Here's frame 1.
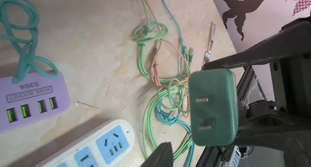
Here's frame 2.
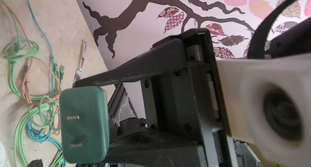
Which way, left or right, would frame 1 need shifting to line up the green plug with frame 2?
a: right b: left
b

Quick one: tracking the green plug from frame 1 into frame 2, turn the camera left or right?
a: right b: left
b

